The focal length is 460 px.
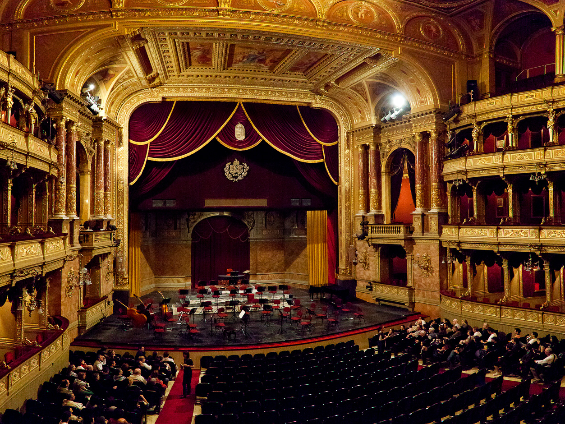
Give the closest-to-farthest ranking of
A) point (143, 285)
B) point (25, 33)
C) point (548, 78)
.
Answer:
1. point (25, 33)
2. point (548, 78)
3. point (143, 285)

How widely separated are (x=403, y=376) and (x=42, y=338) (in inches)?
433

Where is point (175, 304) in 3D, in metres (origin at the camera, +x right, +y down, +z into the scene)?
(-5.60, 4.85, 23.90)

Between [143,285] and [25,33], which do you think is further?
[143,285]

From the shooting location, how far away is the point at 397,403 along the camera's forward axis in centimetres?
1041

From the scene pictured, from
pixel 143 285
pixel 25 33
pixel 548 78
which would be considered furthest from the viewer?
pixel 143 285

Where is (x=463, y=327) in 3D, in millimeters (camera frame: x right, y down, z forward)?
(6710, 4301, 17438)

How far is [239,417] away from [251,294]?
425 inches

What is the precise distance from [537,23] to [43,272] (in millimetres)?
24843

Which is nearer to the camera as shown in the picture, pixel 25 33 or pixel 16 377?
pixel 16 377

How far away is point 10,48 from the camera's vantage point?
17142mm

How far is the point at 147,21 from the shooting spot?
17994 mm

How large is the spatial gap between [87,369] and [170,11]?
44.0 ft

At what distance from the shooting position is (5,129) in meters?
13.0

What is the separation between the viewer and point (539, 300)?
22.2 metres

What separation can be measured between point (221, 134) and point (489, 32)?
1425 centimetres

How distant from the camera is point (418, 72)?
72.8 feet

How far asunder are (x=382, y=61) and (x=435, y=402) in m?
15.7

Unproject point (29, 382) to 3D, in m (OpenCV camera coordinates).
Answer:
(-6.79, 4.59, 12.12)

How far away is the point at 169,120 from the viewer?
24.8 meters

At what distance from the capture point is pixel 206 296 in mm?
26045

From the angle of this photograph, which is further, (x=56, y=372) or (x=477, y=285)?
(x=477, y=285)

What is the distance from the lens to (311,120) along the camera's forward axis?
27.1 metres
